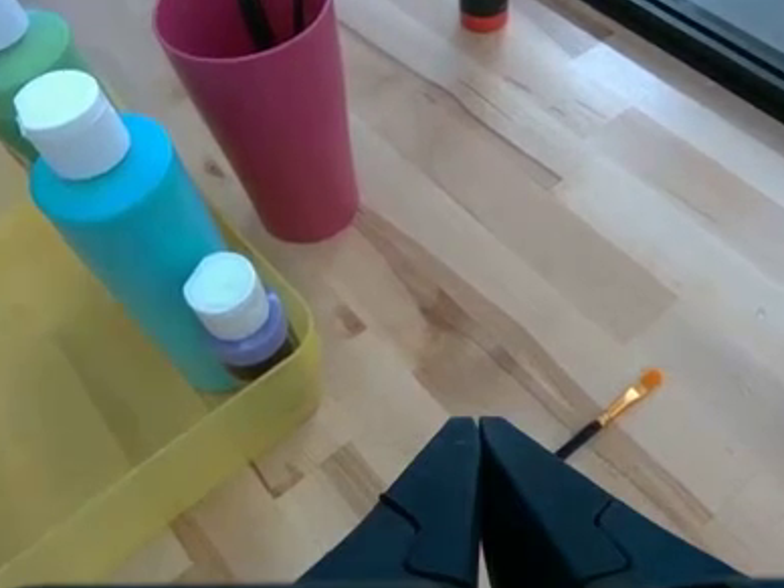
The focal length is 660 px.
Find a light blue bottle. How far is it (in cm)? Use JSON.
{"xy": [114, 190], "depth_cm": 21.0}
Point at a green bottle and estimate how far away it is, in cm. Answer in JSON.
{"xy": [15, 43], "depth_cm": 24.6}
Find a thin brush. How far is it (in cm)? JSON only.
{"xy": [653, 376], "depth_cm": 31.6}
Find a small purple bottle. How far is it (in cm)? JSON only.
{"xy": [239, 312], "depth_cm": 23.3}
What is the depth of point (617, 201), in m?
0.370
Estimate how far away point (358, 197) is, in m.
0.379
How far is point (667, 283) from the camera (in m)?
0.342
